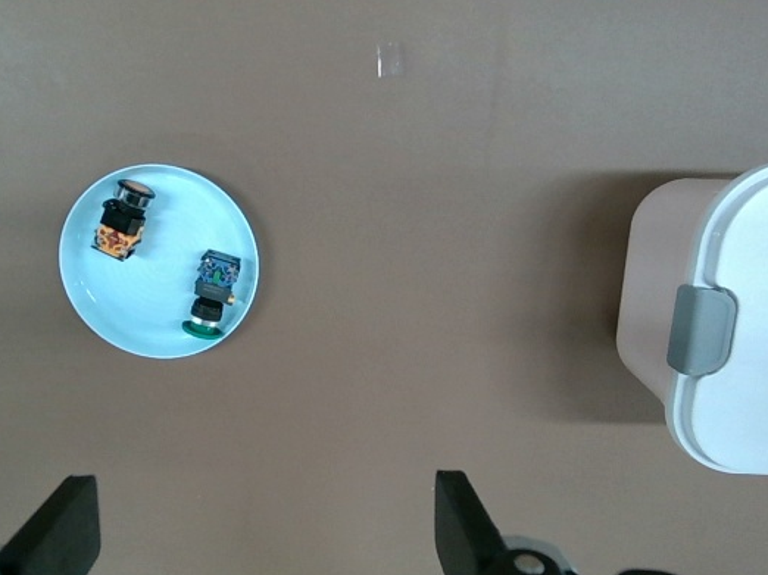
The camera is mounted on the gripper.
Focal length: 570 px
Seen in the photo, is the white lidded box seen at [714, 336] positioned left or right of the orange switch?
A) right
B) left
A)
Picture-wise, is the orange switch up or down from the white lidded box seen at [714, 336]?
A) up
B) down
A)
Which side of the image would the light blue plate seen at [149, 311] move toward on its way to the white lidded box seen at [714, 336], the left or the right?
A) right
B) left
A)
is the light blue plate seen at [149, 311] narrow enough for a gripper opening of 300 mm?
A) Yes
B) No
A)
Judging by the image, which way, down or up, should the light blue plate seen at [149, 311] go to reach the orange switch?
A) up
B) down
A)
what move in the camera's directions, left/right, up/down and forward/back, gets the green cap seen at [214, 290] to where the white lidded box seen at [714, 336] is?
A) right by 371 mm, then down by 28 mm, then back by 120 mm
B) right by 371 mm, then up by 28 mm, then back by 120 mm
C) left by 371 mm, then up by 28 mm, then back by 120 mm
D) left by 371 mm, then down by 28 mm, then back by 120 mm
A)
